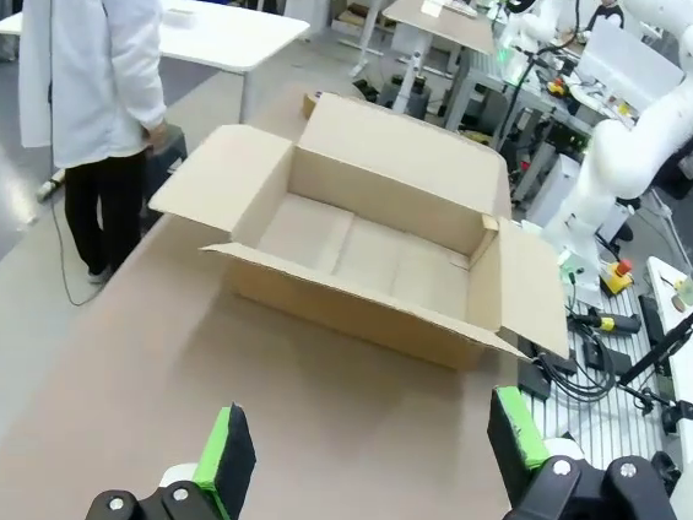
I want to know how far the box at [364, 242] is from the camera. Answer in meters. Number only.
0.733

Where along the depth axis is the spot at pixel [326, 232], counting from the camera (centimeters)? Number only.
72.4

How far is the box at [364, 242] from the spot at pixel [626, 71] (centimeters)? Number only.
218.4

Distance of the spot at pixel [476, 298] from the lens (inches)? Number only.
25.9

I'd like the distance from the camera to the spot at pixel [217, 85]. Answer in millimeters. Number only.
2868

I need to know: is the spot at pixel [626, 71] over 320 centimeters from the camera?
no

